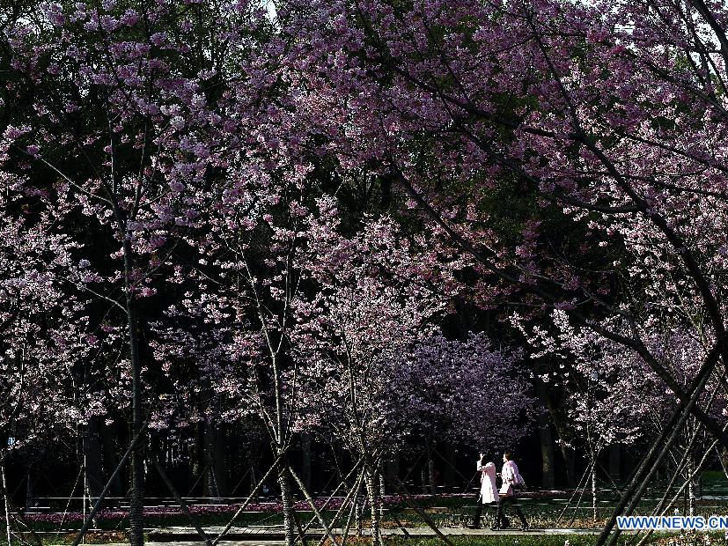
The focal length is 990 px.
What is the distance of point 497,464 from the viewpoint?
38244 mm

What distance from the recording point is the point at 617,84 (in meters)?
9.19

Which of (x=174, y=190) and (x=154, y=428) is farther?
(x=154, y=428)

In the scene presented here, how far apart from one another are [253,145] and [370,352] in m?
7.67

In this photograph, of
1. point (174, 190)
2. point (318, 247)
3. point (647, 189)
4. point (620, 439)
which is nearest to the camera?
point (647, 189)

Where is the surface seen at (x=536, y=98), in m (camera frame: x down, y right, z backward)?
(-1.65, 1.63, -9.41)

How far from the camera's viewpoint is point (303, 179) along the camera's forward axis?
15168mm

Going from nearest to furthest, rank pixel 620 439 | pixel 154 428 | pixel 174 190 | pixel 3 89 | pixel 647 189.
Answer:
pixel 647 189
pixel 174 190
pixel 3 89
pixel 154 428
pixel 620 439

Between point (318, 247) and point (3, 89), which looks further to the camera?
point (3, 89)

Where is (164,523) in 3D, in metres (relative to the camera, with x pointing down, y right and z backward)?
(6.26, -5.00, -24.79)

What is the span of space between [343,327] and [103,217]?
4.40m

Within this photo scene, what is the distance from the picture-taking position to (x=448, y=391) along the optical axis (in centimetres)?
3376

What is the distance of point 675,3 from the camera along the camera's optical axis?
7793 millimetres

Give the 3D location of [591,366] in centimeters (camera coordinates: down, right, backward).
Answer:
(262, 633, -2772)

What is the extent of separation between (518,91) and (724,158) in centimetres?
227

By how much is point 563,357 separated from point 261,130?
51.6 feet

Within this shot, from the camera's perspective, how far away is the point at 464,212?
16.4 m

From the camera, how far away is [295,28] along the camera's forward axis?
29.2 feet

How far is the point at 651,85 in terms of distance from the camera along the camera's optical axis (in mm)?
9201

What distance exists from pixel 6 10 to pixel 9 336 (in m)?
10.9

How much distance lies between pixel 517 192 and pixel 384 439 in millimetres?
8150

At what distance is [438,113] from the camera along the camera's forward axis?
338 inches
